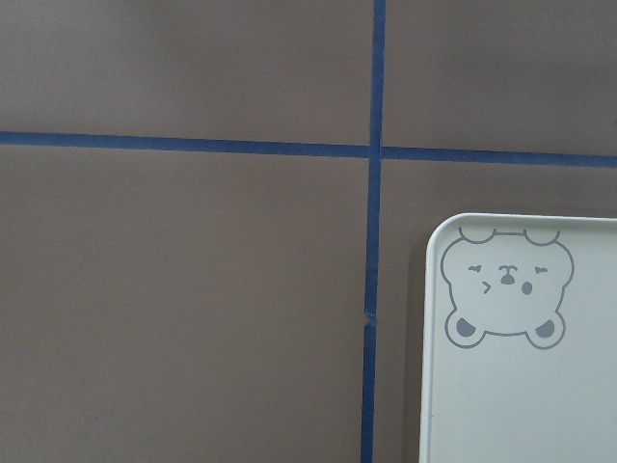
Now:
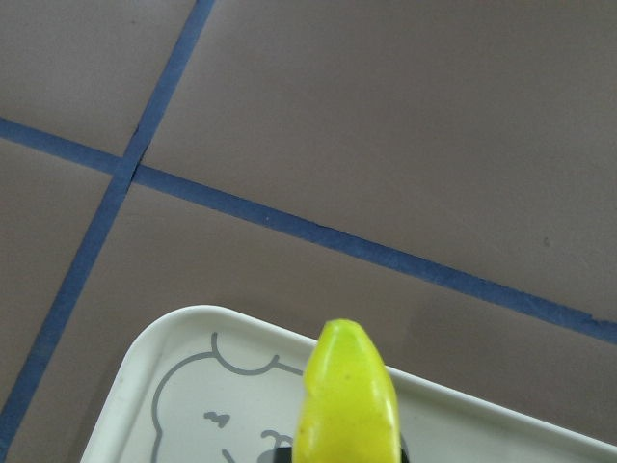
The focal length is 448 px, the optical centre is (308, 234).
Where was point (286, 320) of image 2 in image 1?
[492, 209]
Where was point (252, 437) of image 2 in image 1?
[494, 271]
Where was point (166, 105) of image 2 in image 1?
[382, 105]
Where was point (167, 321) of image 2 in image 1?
[439, 230]
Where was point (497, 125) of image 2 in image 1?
[577, 60]
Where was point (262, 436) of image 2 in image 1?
[499, 269]
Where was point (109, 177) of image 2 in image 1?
[367, 159]
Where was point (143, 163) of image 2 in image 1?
[383, 145]
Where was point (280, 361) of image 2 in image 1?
[497, 231]
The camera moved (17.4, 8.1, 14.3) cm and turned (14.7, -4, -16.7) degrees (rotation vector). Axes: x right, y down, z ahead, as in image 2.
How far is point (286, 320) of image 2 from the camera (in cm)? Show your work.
In image 1: (492, 209)
Lens distortion: small
Corrected for the turn = (492, 209) rotated by (-14.7, 4, 16.7) degrees = (519, 388)
Shift in x = 519 - 286 = 233 px
Pixels from centre = 519 - 308 = 211 px
Depth = (focal length × move right - pixels from centre × move ahead) / shift = (448 × 17.4 - 211 × 14.3) / 233 = (7795.2 - 3017.3) / 233 = 4777.9 / 233 = 20.5 cm
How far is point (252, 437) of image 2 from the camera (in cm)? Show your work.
In image 1: (494, 271)
Lens distortion: small
Corrected for the turn = (494, 271) rotated by (-14.7, 4, 16.7) degrees = (509, 458)
Shift in x = 509 - 252 = 257 px
Pixels from centre = 509 - 308 = 201 px
Depth = (focal length × move right - pixels from centre × move ahead) / shift = (448 × 17.4 - 201 × 14.3) / 257 = (7795.2 - 2874.3) / 257 = 4920.9 / 257 = 19.1 cm
